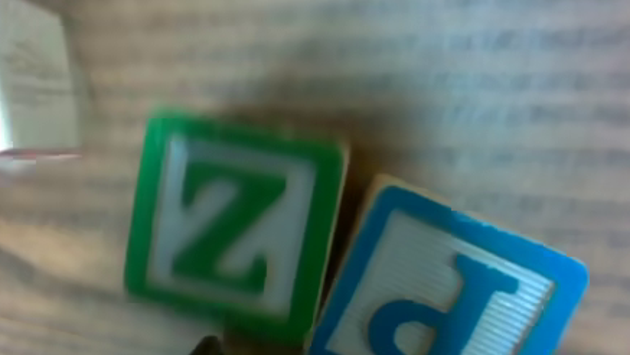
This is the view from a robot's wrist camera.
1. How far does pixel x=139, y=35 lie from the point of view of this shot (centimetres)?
9.9 centimetres
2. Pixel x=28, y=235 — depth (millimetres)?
103 millimetres
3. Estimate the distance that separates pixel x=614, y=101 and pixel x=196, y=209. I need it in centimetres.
7.9 centimetres
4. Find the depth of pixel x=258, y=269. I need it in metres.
0.068 metres
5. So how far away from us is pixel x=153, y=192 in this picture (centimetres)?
6.9 centimetres
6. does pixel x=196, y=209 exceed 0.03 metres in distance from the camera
yep
